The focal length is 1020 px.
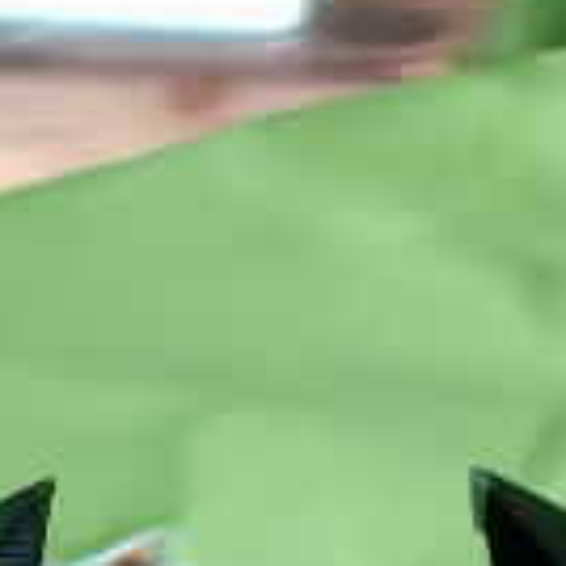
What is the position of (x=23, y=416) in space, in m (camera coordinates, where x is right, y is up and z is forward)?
(-0.078, -0.040, 0.301)

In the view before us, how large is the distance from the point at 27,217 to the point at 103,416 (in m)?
0.065

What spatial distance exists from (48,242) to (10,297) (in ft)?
0.066

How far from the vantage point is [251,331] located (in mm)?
333

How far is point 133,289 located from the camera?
12.43 inches

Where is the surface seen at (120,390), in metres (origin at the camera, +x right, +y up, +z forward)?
(-0.051, -0.034, 0.314)

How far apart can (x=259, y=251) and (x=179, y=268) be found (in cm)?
2.8

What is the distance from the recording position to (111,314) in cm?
31.3

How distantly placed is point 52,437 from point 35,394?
14mm

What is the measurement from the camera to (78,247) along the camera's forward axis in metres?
0.308

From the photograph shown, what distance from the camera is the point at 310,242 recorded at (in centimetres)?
34.2

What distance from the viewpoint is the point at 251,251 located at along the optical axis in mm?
333

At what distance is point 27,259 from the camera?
11.85 inches

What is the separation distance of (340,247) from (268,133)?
45mm

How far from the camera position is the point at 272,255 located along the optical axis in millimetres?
336

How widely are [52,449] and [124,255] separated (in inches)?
2.51

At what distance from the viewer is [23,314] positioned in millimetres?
301

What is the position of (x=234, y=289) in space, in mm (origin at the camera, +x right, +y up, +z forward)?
(-16, -2, 331)
